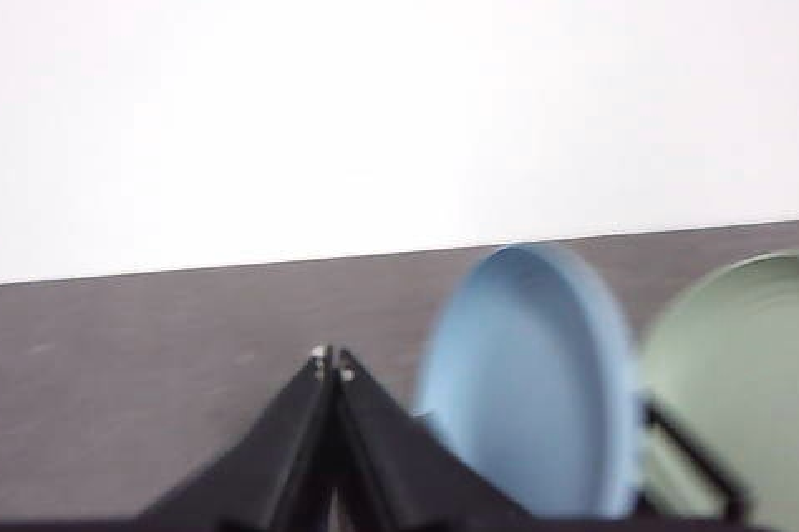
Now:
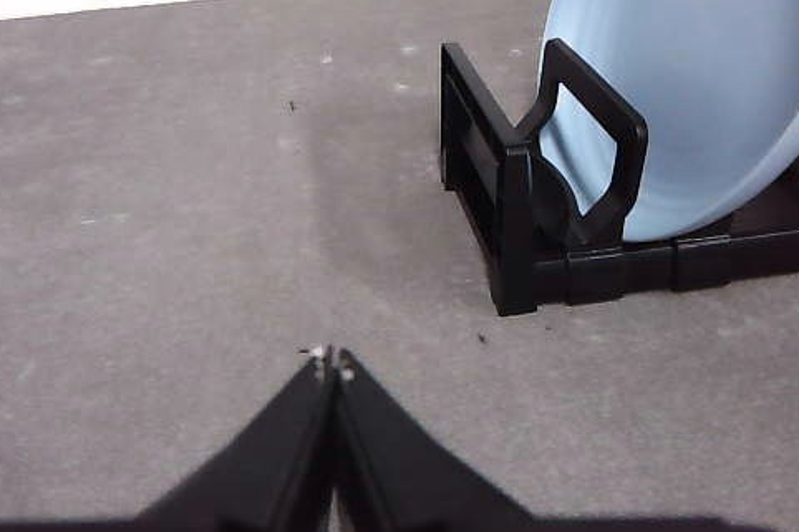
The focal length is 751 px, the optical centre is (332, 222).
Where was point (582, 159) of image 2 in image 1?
hidden
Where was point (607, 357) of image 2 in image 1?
out of view
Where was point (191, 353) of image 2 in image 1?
out of view
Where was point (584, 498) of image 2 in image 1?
out of view
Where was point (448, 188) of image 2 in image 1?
hidden
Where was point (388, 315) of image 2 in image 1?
out of view
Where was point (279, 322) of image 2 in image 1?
out of view
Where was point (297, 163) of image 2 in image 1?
hidden
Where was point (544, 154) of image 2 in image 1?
hidden
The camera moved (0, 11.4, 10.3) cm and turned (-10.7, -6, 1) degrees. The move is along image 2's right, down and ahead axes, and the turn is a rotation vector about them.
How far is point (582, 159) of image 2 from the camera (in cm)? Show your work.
Match in image 1: hidden, so can't triangulate
Estimated depth ≈ 37.4 cm
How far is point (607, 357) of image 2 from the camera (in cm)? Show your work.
Match in image 1: out of view, so can't triangulate
Estimated depth ≈ 29.0 cm
